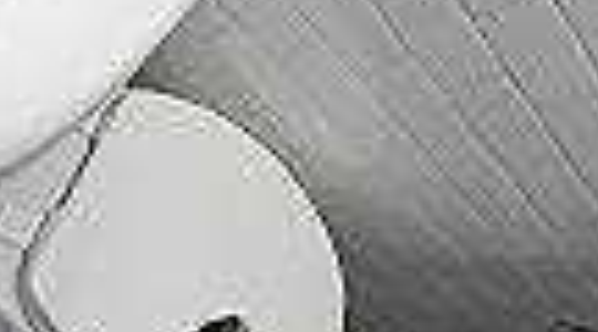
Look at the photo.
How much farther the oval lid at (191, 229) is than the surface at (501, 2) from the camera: 5.7 inches.
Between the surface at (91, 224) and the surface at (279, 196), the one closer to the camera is the surface at (91, 224).
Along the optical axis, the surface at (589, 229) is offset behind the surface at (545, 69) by 6.1 inches.
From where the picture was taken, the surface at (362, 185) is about 30.8 inches away.
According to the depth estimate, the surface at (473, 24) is 20.7 inches from the camera.
